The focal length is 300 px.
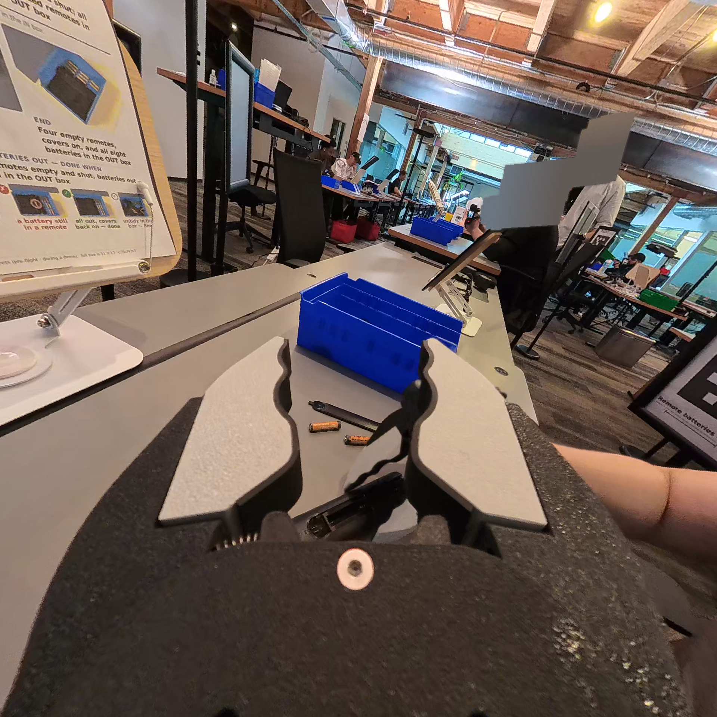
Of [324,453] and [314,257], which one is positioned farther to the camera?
[314,257]

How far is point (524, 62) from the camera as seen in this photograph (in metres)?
4.409

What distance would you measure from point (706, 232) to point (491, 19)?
4.800 metres

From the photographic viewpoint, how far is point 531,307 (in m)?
2.018

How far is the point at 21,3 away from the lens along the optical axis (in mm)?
233

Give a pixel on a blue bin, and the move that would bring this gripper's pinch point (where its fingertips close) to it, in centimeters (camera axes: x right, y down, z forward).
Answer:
(376, 334), offset (3.0, -3.1, 33.5)

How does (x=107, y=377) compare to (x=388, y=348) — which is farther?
(x=388, y=348)

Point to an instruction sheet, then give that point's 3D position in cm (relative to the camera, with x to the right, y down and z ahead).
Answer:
(67, 228), at (-26.3, -11.8, 27.3)

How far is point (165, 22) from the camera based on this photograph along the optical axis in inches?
150.13

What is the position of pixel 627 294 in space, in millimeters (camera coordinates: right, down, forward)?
(3260, -770, 3640)

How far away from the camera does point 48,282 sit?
251 mm

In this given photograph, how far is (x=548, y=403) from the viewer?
2279 millimetres

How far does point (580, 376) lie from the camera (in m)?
2.947

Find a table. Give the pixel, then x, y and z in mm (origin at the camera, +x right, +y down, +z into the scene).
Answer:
(317, 463), at (-48, 123, 353)

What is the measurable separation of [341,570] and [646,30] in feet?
19.985

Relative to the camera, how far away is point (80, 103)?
0.273 m

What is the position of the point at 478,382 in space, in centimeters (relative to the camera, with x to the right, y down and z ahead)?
(4.0, 0.8, 9.9)

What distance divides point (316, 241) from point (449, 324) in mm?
1233

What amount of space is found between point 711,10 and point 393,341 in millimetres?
5780

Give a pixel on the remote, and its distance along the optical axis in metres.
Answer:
(349, 512), 0.299 metres

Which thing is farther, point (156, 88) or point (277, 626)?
point (156, 88)
